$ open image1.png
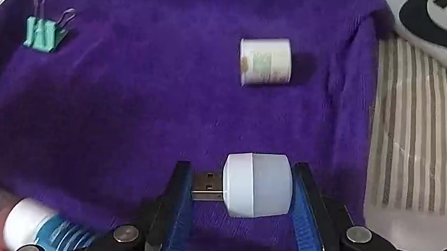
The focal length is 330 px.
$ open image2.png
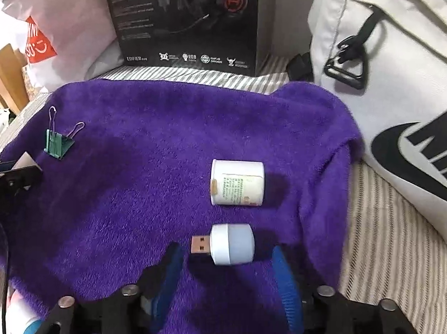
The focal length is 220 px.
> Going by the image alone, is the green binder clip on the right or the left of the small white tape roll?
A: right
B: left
B
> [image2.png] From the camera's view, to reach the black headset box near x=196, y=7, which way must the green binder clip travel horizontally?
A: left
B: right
B
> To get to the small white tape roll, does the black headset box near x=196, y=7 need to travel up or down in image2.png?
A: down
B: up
A
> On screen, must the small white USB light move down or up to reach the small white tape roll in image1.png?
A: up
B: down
A
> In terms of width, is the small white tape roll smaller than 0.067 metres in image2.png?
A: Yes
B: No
A
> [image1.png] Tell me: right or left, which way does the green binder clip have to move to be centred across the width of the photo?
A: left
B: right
B
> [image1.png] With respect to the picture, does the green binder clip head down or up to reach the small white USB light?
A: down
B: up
A
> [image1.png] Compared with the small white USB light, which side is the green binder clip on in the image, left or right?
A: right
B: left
B
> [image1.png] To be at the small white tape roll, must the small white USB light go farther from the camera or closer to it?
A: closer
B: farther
B
